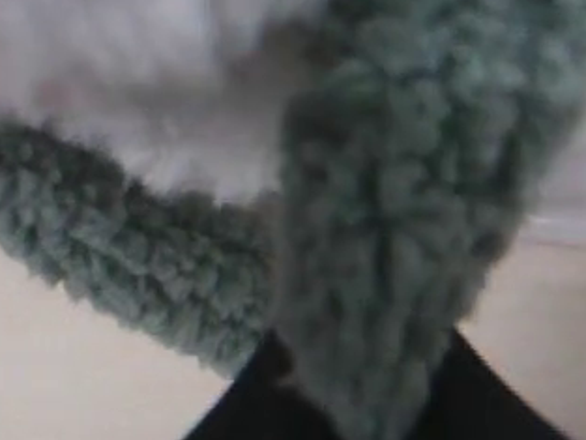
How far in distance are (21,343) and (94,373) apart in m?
0.024

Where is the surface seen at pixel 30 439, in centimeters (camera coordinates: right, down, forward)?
(-6.5, 5.4, 24.0)

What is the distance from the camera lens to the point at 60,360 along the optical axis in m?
0.235

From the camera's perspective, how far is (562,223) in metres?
0.175

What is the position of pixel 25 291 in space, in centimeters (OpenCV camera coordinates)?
(-6.8, 1.8, 24.0)

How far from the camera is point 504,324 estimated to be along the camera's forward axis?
18.3cm

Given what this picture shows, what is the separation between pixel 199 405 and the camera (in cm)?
21.6

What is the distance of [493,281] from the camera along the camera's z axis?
0.184 metres

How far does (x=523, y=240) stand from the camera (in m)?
0.180

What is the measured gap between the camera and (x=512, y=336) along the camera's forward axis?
18.2 centimetres

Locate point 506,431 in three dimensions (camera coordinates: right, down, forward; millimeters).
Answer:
(18, 18, 80)

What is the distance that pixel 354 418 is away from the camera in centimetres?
8.8

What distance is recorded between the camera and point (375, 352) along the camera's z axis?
8.5 centimetres

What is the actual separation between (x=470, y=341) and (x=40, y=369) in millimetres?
112
